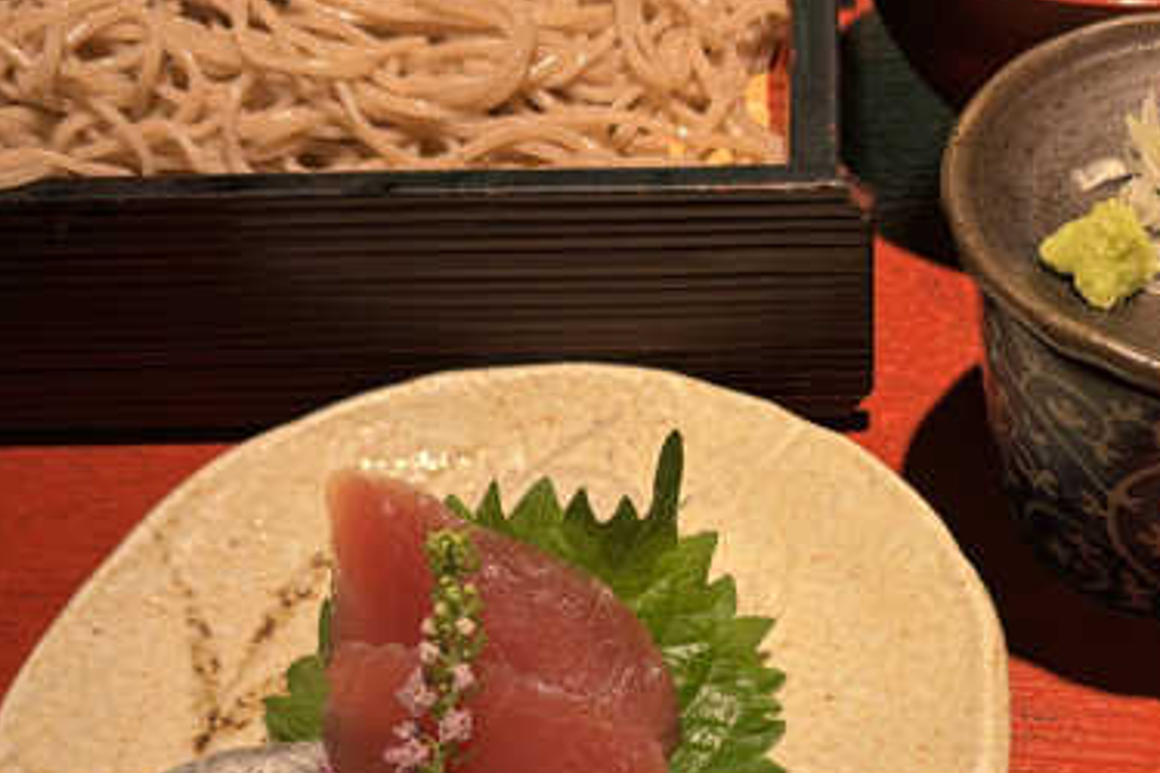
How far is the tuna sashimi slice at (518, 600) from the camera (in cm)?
33.2
